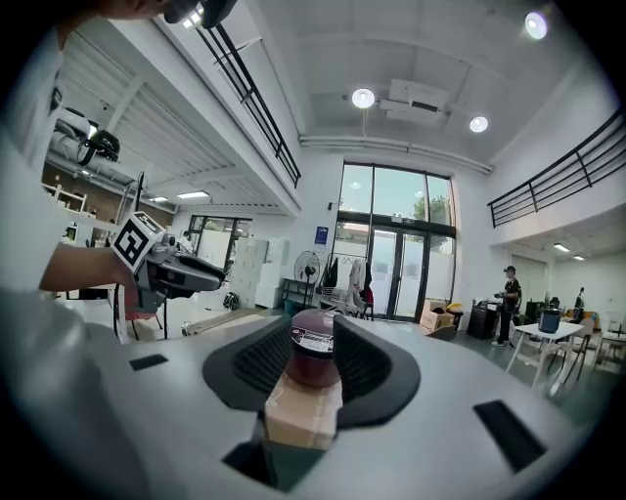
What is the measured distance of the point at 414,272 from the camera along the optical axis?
336.4 centimetres

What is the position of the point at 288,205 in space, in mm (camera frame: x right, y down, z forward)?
(-586, -927, 3272)

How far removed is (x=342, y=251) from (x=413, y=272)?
6.343 feet

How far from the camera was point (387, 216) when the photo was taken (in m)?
3.644

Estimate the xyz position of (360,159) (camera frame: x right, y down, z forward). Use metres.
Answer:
(1.398, -2.611, 3.984)

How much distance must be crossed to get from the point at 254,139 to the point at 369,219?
3.138 meters

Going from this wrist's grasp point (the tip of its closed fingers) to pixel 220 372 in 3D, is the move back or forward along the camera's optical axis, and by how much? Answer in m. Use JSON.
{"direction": "back", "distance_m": 0.066}

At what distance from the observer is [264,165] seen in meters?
2.184

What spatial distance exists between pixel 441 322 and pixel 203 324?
459.7cm

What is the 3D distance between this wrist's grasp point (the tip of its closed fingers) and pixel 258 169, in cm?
248.1

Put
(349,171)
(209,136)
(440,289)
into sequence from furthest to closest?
(349,171) > (440,289) > (209,136)

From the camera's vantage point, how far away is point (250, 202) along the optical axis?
399.1 centimetres

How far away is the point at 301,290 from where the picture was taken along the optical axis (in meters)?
3.433

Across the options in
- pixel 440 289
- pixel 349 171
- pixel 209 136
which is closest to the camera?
pixel 209 136

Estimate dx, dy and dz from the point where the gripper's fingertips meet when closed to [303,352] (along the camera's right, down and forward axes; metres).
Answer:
(-0.023, 0.264, 0.282)

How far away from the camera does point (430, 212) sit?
3.473 m

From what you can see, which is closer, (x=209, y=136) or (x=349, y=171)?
(x=209, y=136)

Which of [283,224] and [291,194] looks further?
[283,224]

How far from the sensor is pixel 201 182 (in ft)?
7.927

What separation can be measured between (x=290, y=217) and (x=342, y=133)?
2.985 m

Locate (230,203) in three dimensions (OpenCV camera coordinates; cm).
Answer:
(-265.1, -135.8, 425.3)

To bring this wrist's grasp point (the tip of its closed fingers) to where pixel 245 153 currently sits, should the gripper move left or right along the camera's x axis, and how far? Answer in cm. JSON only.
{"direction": "left", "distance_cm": 92.7}

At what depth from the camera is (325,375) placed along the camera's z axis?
0.377 meters

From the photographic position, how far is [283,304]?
344.6 centimetres

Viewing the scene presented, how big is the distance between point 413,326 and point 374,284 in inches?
56.67

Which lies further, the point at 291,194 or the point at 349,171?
the point at 349,171

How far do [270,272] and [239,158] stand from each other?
2.430 metres
